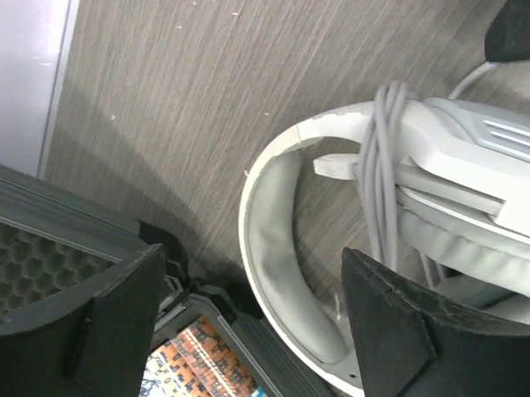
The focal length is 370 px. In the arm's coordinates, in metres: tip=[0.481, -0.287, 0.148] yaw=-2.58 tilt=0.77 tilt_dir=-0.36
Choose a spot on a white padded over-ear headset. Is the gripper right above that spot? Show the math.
White padded over-ear headset: pixel (505, 199)
Going straight down, the gripper lands at: (345, 191)
Offset right in the image ≈ 0.083 m
Offset up in the image ≈ 0.027 m (measured in the arm's xy plane; from this camera angle, the point appears below the landing spot)
Image right, in the arm's axes = (cos(yaw), sin(yaw)) = (cos(-2.58), sin(-2.58)) = (-0.846, -0.533)
Image up, in the arm's axes = (-sin(yaw), cos(yaw)) = (0.533, -0.846)
Move = offset right * image right + offset up * image up = 0.083 * (-0.846, -0.533) + 0.027 * (0.533, -0.846) = (-0.056, -0.067) m
Target = tip + move = (0.481, -0.287) + (-0.056, -0.067) = (0.425, -0.354) m
Length of the move = sqrt((-0.056)^2 + (-0.067)^2) = 0.087 m
Lined up (within 0.02 m)? 0.087 >= 0.02, so no
